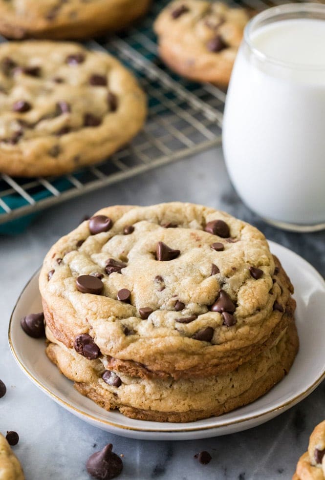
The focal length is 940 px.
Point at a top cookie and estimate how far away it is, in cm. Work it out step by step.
Location: (166, 290)
Edges: (39, 278), (293, 302)
Size in pixels = √((293 − 39)² + (302 − 278)²) = 255 px
Actual size ≈ 11.2 cm
Distance = focal length × actual size / size in pixels = 940 × 11.2 / 255 = 41.3 cm
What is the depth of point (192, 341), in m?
0.389
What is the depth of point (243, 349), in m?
0.399
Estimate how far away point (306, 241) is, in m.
0.538
